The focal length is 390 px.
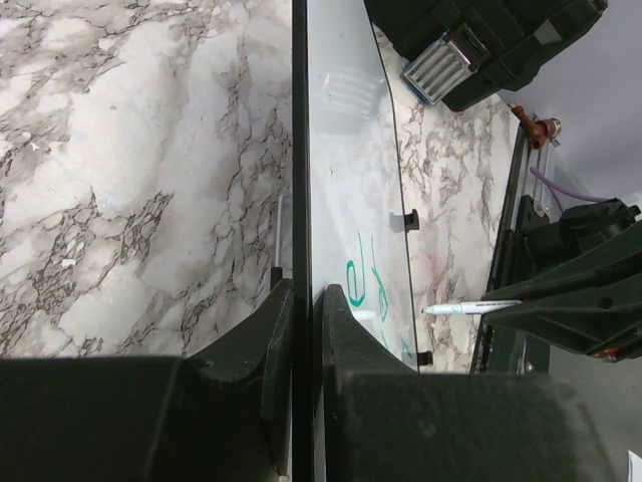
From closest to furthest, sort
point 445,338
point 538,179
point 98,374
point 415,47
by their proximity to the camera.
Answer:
point 98,374 < point 445,338 < point 415,47 < point 538,179

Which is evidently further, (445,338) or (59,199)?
(445,338)

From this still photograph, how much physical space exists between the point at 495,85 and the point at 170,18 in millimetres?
421

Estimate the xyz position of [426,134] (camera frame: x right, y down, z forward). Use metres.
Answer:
(0.144, -0.156, 0.548)

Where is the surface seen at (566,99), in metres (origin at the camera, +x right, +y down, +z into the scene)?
(0.451, -0.271, 0.722)

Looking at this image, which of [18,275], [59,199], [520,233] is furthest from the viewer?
[520,233]

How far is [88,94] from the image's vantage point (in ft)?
0.98

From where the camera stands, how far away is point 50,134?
278mm

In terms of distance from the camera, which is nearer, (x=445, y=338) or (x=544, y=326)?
(x=544, y=326)

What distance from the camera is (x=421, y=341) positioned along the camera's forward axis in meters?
0.43

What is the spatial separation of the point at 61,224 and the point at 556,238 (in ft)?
1.94

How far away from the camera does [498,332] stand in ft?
1.68

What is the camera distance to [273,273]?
34.3 centimetres

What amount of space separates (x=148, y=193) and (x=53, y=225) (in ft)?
0.23

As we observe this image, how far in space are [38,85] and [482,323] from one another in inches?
20.17

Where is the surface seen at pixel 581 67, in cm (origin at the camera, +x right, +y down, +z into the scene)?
(44.7, -30.8, 67.3)

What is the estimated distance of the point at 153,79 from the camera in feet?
1.10

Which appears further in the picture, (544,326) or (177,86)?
(177,86)

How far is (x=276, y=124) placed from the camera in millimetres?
399

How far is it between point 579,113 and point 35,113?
837mm

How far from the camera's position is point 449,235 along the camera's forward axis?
51.4cm

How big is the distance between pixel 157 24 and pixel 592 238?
0.57 m

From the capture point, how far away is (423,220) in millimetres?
491
